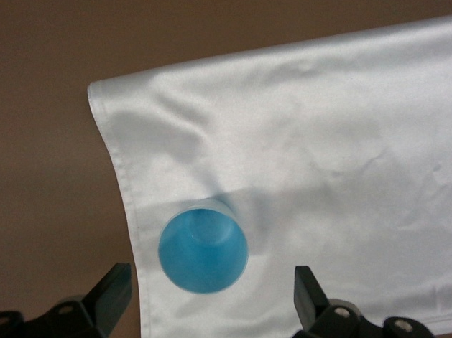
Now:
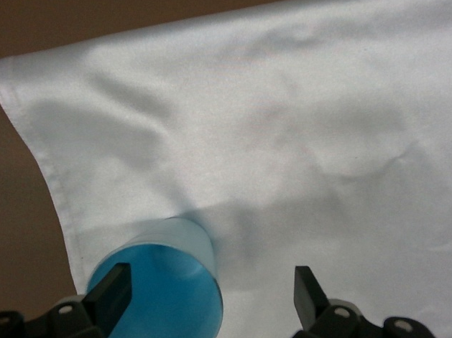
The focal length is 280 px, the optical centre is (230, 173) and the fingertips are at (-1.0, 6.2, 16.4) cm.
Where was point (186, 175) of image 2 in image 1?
[218, 167]
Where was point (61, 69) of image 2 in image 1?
[135, 90]
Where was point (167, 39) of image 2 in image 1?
[209, 69]
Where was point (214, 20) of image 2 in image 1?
[242, 56]
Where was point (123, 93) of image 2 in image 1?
[176, 107]
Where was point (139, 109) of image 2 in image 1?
[187, 118]
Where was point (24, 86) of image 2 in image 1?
[109, 101]
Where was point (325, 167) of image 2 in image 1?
[321, 164]
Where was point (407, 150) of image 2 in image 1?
[382, 153]
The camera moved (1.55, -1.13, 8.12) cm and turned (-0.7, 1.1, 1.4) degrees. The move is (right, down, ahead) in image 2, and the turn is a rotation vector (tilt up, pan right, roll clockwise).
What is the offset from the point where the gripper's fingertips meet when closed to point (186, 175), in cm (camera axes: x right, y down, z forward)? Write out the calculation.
Same point in image 1: (218, 167)
Lens distortion: small
Without the rotation = (218, 167) rotated by (0.7, -1.1, -1.4) degrees = (212, 164)
Parallax in x = 212 - 186 = 26 px
Pixels from centre = 212 - 230 = -18 px
Depth = (focal length × move right - pixels from centre × move ahead) / parallax = (280 × 1.55 - (-18) × 8.12) / 26 = (434 - (-146.16)) / 26 = 580.16 / 26 = 22.3 cm
Right of the camera = (x - centre x) × depth / focal length = (186 - 230) × 22.3 / 280 = -3.5 cm
Down from the camera = (y - centre y) × depth / focal length = (175 - 173) × 22.3 / 280 = 0.2 cm
Offset = (right, down, depth) - fingertips = (-3.5, 0.2, 22.3) - (-1.0, 6.2, 16.4) = (-2.5, -6.0, 5.9) cm
Between the fingers? no
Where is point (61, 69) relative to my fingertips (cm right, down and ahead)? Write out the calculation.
Same point in image 1: (135, 90)
Lens distortion: small
Without the rotation = (135, 90) rotated by (0.7, -1.1, -1.4) degrees = (127, 88)
Parallax in x = 127 - 61 = 66 px
Pixels from centre = 127 - 230 = -103 px
Depth = (focal length × move right - pixels from centre × move ahead) / parallax = (280 × 1.55 - (-103) × 8.12) / 66 = (434 - (-836.36)) / 66 = 1270.36 / 66 = 19.2 cm
Right of the camera ≈ -11.8 cm
Down from the camera ≈ -7.2 cm
Offset = (right, down, depth) - fingertips = (-11.8, -7.2, 19.2) - (-1.0, 6.2, 16.4) = (-10.8, -13.4, 2.8) cm
Between the fingers? no
